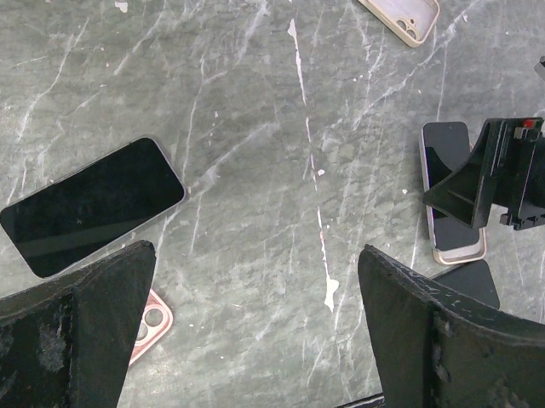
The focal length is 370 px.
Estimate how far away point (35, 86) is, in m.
0.325
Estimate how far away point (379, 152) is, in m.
0.435
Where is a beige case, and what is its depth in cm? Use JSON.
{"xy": [410, 16], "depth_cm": 46.3}
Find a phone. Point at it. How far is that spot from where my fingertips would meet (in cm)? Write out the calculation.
Where the fingertips would meet: at (254, 249), depth ≈ 14.9 cm
Phone: at (109, 197), depth ≈ 33.3 cm
Ahead = object depth - fingertip depth = 33.3 - 14.9 = 18.4 cm
Right of the fingertips ≈ -14.0 cm
Down from the fingertips ≈ -2.5 cm
Straight-line distance = √(ahead² + right² + down²) = √(18.4² + (-14.0)² + (-2.5)²) = 23.3 cm
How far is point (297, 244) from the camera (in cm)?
39.3
